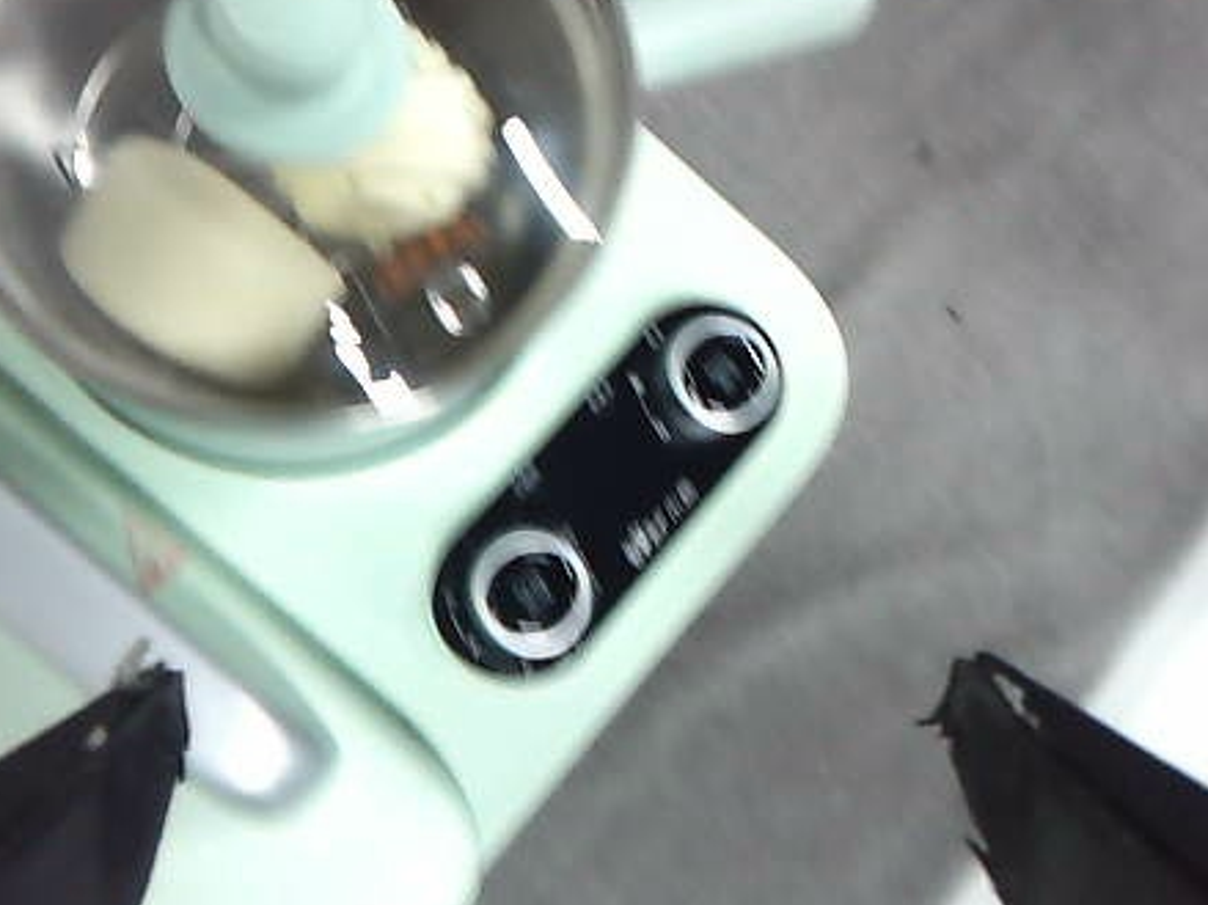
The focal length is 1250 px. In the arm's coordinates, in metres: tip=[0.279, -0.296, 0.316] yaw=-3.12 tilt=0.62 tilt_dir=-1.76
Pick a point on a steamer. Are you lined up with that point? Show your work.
Steamer: pixel (262, 100)
Where the gripper would land, going straight down: (454, 711)
Error right in the image ≈ -0.046 m
Error up in the image ≈ 0.118 m
Image right, in the arm's axes = (cos(yaw), sin(yaw)) = (cos(-3.12), sin(-3.12)) = (-1.000, -0.022)
Image up, in the arm's axes = (-sin(yaw), cos(yaw)) = (0.022, -1.000)
Move = error right · image right + error up · image up = -0.046 · (-1.000, -0.022) + 0.118 · (0.022, -1.000) = (0.049, -0.117) m
Target = tip + move = (0.279, -0.296) + (0.049, -0.117) = (0.328, -0.413) m
Distance to move = √(0.049² + (-0.117)²) = 0.127 m
Lined up (within 0.02 m)? 0.127 ≥ 0.02, so no
